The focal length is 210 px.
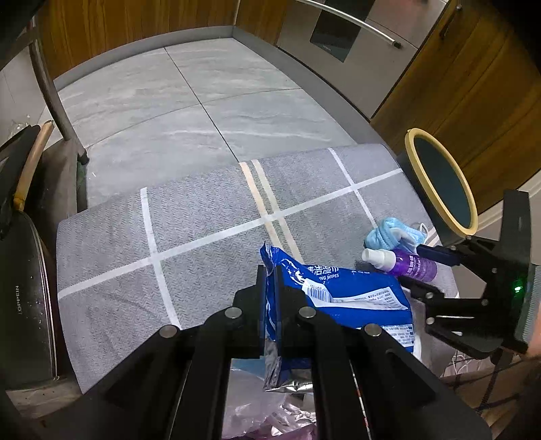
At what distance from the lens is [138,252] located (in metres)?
0.167

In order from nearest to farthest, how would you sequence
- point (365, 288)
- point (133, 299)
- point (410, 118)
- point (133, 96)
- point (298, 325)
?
point (298, 325)
point (133, 299)
point (365, 288)
point (410, 118)
point (133, 96)

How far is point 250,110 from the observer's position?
24.31 inches

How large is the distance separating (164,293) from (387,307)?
195 mm

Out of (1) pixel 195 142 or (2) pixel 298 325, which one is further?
(1) pixel 195 142

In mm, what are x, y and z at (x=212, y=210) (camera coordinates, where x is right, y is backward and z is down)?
(-55, -201, -11)

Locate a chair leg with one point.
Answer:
(51, 91)

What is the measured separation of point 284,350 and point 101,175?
599 millimetres

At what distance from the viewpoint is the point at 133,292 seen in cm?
15.1

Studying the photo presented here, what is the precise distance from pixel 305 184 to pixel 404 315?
17.8cm

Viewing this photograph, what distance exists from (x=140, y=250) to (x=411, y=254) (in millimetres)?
284

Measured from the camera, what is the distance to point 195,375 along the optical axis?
4.6 centimetres

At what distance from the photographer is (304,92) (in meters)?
0.745

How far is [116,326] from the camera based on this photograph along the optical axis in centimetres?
13.3

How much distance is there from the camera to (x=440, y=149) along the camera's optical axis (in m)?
0.358

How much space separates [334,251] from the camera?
214mm

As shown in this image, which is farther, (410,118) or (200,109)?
(200,109)

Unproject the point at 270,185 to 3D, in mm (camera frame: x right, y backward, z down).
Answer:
(3, -228, -41)

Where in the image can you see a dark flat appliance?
(24, 298)
